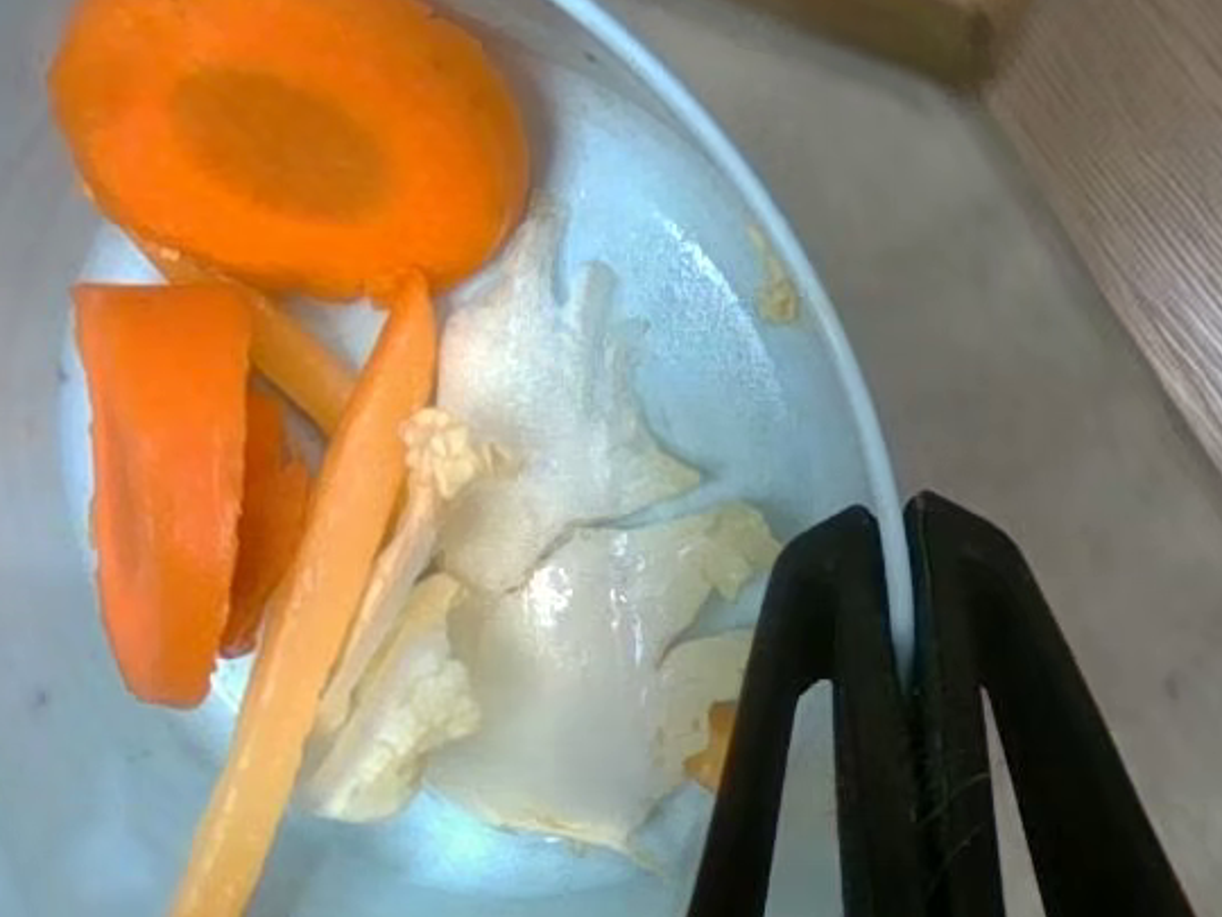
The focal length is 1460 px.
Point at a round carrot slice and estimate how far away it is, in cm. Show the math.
Position in the image: (284, 109)
Edges: (66, 33), (519, 211)
Size in pixels = √((519 - 66)² + (211 - 33)²) = 487 px
Actual size ≈ 4.2 cm
Depth = focal length · actual size / size in pixels = 1460 · 4.2 / 487 = 12.6 cm
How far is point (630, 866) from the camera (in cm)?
16.6
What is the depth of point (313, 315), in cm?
15.0
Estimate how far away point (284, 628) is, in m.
0.141
